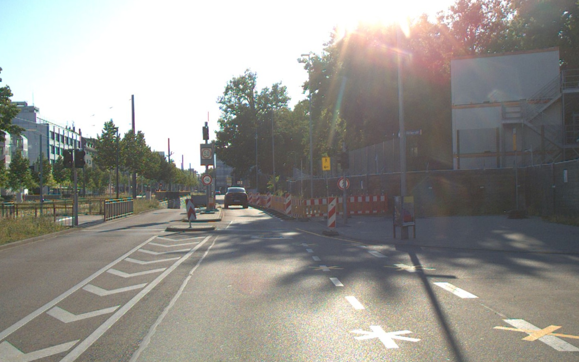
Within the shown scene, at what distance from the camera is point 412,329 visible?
6994 millimetres

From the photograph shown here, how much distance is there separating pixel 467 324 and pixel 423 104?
45.2 meters

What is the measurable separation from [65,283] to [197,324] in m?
4.44

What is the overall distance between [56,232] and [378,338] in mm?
18349

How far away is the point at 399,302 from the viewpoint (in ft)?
28.3

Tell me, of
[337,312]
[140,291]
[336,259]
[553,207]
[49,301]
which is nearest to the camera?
[337,312]

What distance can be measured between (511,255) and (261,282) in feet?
23.0

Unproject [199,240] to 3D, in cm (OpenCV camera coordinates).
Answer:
(-275, 174, 1982)

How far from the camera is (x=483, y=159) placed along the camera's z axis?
3869 centimetres

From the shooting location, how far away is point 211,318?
776cm

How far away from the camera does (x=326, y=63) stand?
58.5 m

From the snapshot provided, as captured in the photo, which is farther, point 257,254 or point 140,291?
point 257,254

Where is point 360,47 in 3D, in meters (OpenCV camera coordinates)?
(5.84, -10.52, 53.74)

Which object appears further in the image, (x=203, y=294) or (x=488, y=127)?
(x=488, y=127)

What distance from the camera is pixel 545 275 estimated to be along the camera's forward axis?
11.2 metres

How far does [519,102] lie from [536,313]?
106 feet

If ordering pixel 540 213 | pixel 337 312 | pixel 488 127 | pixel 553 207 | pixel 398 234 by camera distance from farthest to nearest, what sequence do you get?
pixel 488 127 → pixel 540 213 → pixel 553 207 → pixel 398 234 → pixel 337 312

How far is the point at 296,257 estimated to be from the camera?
1497 cm

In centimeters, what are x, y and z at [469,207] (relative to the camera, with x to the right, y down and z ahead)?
(881, 124, 3180)

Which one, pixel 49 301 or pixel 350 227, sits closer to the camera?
pixel 49 301

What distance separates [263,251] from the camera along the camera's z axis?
16459 millimetres

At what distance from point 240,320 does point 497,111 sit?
3385 cm

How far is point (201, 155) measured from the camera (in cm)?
3771
